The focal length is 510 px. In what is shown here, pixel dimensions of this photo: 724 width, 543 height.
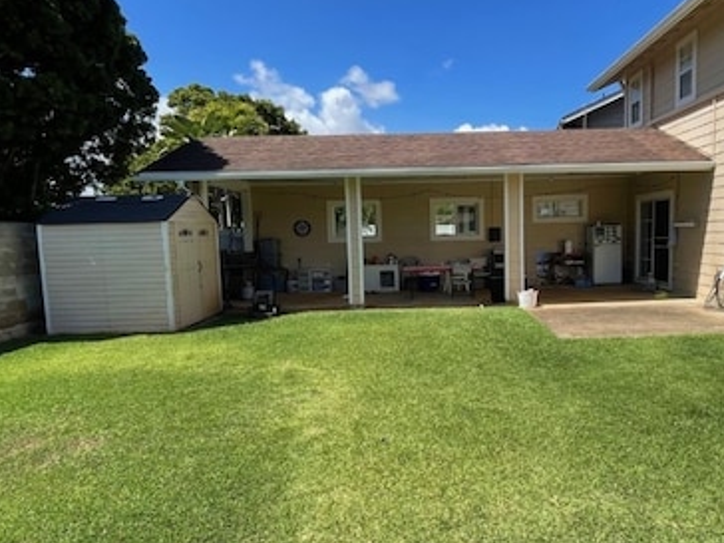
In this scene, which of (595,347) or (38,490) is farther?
(595,347)

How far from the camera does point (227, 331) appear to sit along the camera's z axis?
27.7 feet

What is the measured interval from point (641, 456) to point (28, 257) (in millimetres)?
9302

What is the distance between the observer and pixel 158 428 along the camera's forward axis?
4409 millimetres

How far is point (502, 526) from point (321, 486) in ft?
3.81

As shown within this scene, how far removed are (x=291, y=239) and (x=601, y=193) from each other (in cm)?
790

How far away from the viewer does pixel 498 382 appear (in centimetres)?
497

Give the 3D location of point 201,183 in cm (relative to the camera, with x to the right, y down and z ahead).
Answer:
(-299, -169, 1043)

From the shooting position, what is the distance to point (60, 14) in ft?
29.6

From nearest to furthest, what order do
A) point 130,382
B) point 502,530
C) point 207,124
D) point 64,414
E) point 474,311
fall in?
point 502,530 → point 64,414 → point 130,382 → point 474,311 → point 207,124

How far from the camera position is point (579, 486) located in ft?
9.59

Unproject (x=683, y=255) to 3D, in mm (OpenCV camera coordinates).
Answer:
(6687, -329, 9739)

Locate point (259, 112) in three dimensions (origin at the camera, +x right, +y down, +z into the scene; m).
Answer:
(-5.11, -8.38, 27.97)

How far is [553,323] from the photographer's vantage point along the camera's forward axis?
7505 mm

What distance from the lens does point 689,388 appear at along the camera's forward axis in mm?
4318

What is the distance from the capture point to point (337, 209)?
42.6ft

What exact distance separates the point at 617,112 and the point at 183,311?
1368 cm

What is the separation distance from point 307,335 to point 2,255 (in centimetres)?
476

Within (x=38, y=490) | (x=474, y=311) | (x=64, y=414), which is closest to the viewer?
(x=38, y=490)

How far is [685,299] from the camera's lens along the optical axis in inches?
366

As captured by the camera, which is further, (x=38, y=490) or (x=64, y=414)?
(x=64, y=414)

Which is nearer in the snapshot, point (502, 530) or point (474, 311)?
point (502, 530)

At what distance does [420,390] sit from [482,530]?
7.56ft
